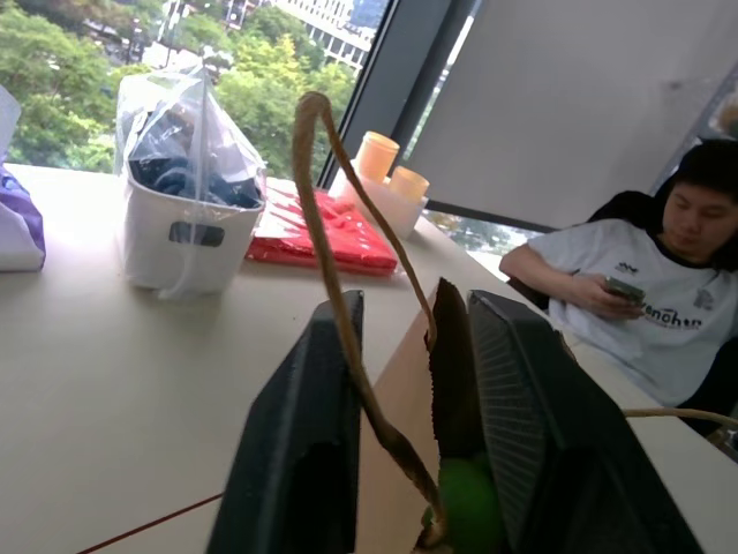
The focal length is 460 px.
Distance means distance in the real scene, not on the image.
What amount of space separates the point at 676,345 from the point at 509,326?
41.63 inches

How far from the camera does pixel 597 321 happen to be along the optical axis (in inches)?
39.07

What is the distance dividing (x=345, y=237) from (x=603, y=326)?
0.68 metres

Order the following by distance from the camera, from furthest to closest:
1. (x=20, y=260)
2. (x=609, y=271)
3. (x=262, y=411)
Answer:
(x=609, y=271)
(x=20, y=260)
(x=262, y=411)

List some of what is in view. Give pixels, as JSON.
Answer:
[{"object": "rounded light green plush toy", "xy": [471, 507]}]

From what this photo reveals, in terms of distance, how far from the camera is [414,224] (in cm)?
76.2

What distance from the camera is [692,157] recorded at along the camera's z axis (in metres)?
0.90

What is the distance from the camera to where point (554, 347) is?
74mm

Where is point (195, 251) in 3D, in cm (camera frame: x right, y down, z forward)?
(-13.5, -2.8, 36.6)

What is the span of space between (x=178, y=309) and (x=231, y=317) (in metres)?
0.04

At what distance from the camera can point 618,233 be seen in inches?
40.00

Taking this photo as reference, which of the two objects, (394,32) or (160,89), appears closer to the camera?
(160,89)

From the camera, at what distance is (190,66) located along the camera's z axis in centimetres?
37.7

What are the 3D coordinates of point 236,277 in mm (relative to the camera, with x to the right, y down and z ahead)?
(-127, -8, 457)

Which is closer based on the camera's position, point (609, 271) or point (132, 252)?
point (132, 252)

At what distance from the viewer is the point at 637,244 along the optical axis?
3.245ft

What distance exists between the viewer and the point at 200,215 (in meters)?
0.35

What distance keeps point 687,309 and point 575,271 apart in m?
0.23
